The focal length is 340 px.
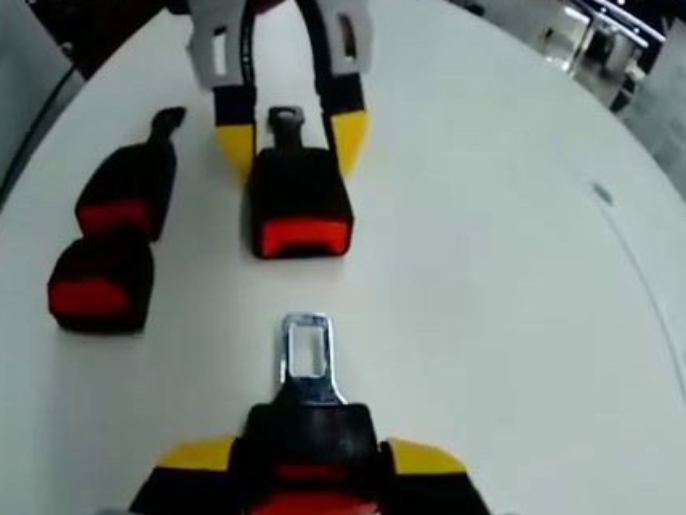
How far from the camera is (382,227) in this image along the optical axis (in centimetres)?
20.6

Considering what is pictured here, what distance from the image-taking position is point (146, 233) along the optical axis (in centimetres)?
15.7

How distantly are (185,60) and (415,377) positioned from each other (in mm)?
423

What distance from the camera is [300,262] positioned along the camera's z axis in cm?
18.0

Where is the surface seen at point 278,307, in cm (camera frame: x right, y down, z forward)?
(-3.1, 2.4, 16.2)

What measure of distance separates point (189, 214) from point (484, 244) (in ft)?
0.621

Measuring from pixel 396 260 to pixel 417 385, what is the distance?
72 millimetres

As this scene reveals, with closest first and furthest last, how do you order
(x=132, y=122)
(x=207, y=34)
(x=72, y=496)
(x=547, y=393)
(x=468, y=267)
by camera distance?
1. (x=72, y=496)
2. (x=207, y=34)
3. (x=547, y=393)
4. (x=468, y=267)
5. (x=132, y=122)

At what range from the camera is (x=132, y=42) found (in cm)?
39.6

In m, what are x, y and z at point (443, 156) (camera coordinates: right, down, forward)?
(0.086, -0.086, 0.271)

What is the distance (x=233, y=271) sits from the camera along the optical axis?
169 millimetres

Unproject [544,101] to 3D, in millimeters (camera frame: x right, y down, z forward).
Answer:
(362, -281, 479)

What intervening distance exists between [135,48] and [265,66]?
24.4 cm

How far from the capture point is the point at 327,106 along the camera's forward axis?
0.174 metres

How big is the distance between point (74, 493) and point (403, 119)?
14.12 inches

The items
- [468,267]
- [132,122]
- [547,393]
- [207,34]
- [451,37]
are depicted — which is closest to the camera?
[207,34]

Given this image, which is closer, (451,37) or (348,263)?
(348,263)

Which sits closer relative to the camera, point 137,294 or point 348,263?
point 137,294

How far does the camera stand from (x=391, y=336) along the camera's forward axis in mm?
163

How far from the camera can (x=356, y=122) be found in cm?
18.2

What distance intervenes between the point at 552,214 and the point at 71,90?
0.537 metres

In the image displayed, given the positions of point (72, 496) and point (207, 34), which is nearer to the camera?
point (72, 496)

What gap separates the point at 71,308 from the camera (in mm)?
115
